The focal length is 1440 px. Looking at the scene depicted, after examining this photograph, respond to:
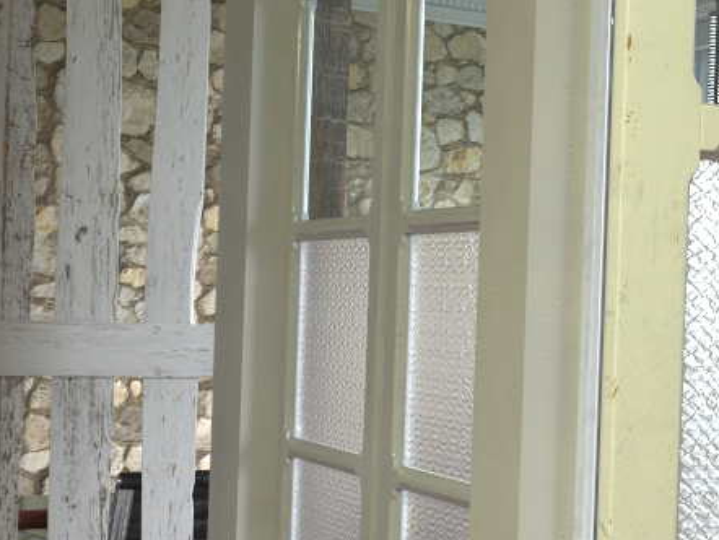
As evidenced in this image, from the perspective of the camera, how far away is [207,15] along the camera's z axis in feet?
10.9

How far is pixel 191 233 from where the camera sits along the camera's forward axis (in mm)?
3310

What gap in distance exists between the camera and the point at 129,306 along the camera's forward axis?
6.19m

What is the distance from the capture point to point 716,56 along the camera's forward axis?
104 centimetres

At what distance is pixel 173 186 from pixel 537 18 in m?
1.54

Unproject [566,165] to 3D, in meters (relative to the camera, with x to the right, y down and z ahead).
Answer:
(0.28, -0.14, 1.92)

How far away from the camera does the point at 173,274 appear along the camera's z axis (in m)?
3.29

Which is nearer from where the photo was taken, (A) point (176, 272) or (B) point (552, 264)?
(B) point (552, 264)

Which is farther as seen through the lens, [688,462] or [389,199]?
[389,199]

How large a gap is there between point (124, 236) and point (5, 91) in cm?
305

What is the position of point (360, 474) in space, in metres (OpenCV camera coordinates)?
(0.00, 0.36, 2.56)

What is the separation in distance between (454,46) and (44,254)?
4002 millimetres

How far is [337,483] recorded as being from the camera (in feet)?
8.82

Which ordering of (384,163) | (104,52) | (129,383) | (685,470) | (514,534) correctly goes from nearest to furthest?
(685,470), (514,534), (384,163), (104,52), (129,383)

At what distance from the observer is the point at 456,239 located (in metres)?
2.29

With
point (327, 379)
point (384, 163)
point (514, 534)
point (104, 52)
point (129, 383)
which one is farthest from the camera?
point (129, 383)

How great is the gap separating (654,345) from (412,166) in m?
1.47

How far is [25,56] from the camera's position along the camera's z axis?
317 centimetres

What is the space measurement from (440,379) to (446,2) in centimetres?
61

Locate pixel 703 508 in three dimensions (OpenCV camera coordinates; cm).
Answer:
(25, 18, 104)

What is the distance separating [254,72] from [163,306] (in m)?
0.64

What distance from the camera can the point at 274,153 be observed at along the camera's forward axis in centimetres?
293

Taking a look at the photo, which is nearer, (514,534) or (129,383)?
(514,534)
